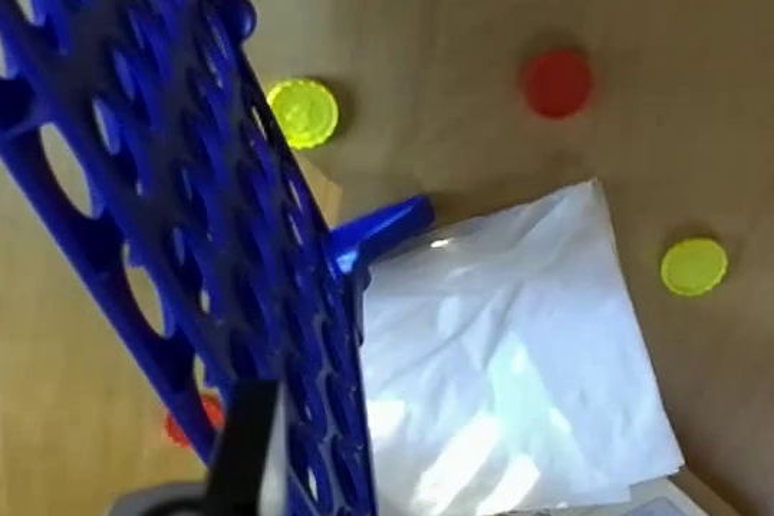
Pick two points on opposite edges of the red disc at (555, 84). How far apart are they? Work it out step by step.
True size ≈ 3.1 cm
Edges: (524, 95), (592, 72)
Size in pixels = sqrt((592 - 524)^2 + (95 - 72)^2) = 72 px
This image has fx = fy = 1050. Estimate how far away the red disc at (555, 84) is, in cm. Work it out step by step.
Distance from the camera = focal length * true size / size in pixels = 1050 * 3.1 / 72 = 45.2 cm
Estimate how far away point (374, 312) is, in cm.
50.5
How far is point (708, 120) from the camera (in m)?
0.479
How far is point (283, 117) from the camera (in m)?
0.458
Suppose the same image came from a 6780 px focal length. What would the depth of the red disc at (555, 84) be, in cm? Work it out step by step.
Distance from the camera = focal length * true size / size in pixels = 6780 * 3.1 / 72 = 291.9 cm
